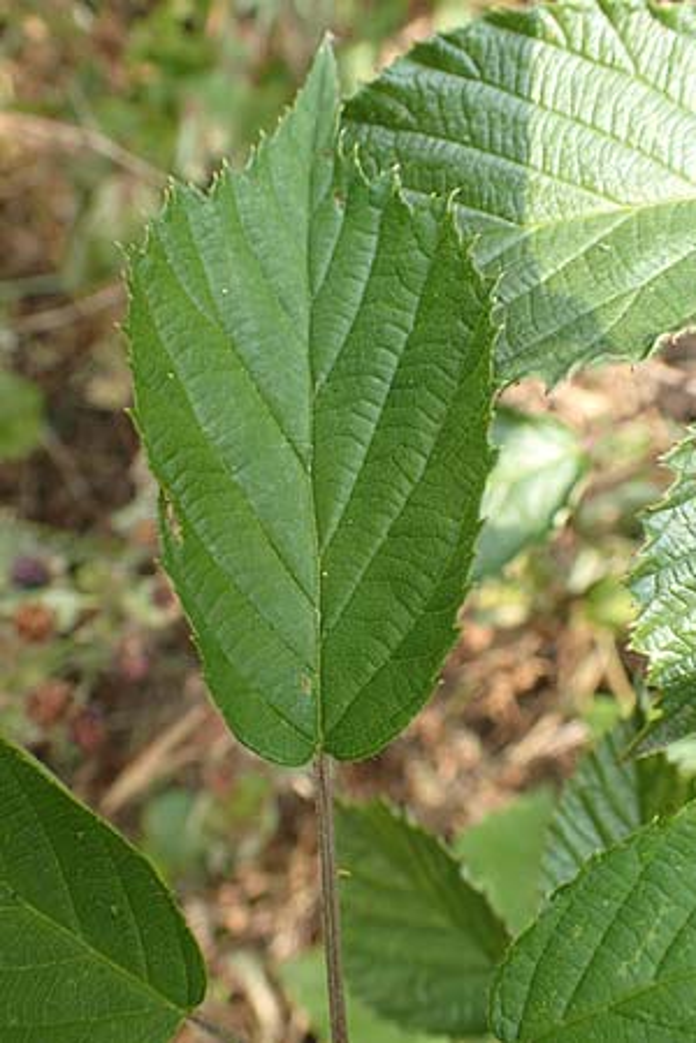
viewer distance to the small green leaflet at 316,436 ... 25.4 centimetres
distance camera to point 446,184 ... 28.0 centimetres
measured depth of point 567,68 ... 28.0 centimetres
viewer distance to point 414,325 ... 25.2 centimetres
